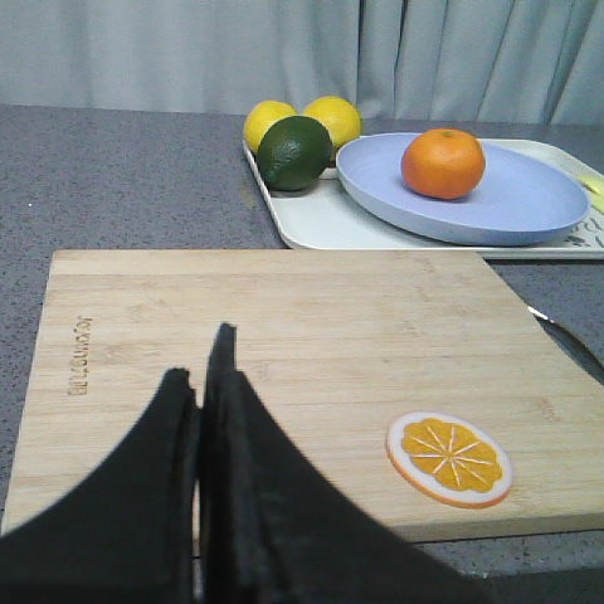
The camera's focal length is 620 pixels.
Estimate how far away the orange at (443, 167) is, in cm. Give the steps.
Actual span ≈ 6.5 cm
Opposite edges: (443, 128), (443, 198)
Apparent span = 198 - 128 = 70 px
Distance = focal length · actual span / apparent span = 620 · 6.5 / 70 = 57.6 cm
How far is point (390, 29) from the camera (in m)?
0.766
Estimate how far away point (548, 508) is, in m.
0.284
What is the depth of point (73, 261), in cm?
43.8
